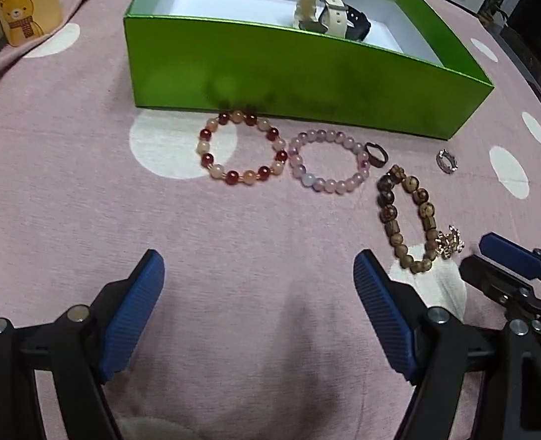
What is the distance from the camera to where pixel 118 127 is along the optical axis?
18.2cm

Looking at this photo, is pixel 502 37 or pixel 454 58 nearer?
pixel 454 58

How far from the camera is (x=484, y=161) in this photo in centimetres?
25.5

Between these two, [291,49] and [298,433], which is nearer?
[298,433]

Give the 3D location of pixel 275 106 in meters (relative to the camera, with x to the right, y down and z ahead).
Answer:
(0.004, -0.079, 0.202)

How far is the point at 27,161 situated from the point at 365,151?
9.63 inches

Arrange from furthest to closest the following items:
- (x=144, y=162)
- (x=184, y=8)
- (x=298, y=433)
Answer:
(x=184, y=8), (x=144, y=162), (x=298, y=433)

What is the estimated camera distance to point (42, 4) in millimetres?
175

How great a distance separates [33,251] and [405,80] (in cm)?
26.2

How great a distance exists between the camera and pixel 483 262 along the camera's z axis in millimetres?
156

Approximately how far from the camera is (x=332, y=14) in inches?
8.40

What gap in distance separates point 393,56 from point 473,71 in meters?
0.115

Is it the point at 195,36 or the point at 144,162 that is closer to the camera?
the point at 195,36

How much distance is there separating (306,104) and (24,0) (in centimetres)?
28.1

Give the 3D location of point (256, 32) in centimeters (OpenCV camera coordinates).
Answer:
(-0.7, -10.2, 14.4)

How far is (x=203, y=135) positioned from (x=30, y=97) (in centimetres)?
15.4

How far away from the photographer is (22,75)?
0.178 meters

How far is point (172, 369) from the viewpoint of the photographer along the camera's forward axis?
0.134 m

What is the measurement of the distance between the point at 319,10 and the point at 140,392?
13.95 inches

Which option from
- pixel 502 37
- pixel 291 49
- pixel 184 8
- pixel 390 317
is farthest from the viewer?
pixel 502 37

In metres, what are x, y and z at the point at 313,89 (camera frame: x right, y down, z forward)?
(0.029, -0.086, 0.189)

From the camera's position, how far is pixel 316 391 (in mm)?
144

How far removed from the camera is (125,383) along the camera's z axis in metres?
0.125
